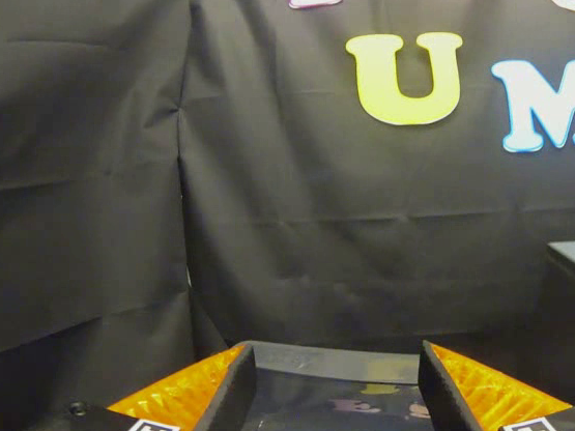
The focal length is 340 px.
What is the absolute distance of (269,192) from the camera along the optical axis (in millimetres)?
884

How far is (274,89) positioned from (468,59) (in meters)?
0.554

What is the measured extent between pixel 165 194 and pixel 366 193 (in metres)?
0.518

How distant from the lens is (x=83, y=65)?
0.637 meters

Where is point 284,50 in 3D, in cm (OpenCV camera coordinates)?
(-2.8, -53.8, 86.4)

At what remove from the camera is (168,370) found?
77.0 cm

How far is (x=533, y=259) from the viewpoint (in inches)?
28.64

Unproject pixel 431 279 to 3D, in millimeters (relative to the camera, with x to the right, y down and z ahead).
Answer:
(378, 197, 829)

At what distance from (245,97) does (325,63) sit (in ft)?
0.814

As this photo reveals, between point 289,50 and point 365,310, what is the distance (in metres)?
0.865

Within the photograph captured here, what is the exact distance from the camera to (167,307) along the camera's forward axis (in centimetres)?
81.2

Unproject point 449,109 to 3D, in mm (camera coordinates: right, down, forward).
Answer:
(417, -328, 785)

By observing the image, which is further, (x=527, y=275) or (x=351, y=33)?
(x=351, y=33)

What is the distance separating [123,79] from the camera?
739 millimetres

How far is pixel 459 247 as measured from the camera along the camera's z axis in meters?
0.800

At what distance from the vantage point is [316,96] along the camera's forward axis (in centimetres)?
86.1

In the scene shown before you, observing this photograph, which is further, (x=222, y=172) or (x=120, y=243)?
(x=222, y=172)

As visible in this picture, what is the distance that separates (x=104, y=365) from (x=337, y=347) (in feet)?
2.105

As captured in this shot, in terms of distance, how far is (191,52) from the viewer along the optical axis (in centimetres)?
87.2

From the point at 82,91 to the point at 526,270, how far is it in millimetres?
1250
